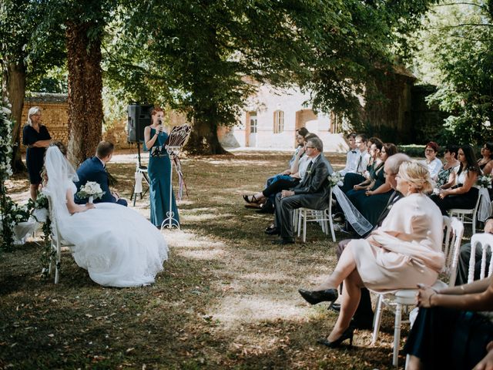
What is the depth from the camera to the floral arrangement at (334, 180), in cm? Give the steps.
Opposite edges: (334, 171), (334, 186)
Actual size across the line of sight: about 20.9 cm
Apparent size = 186 - 171 = 15 px
Focal length: about 490 px
Depth = focal length * actual size / apparent size = 490 * 20.9 / 15 = 682.7 cm
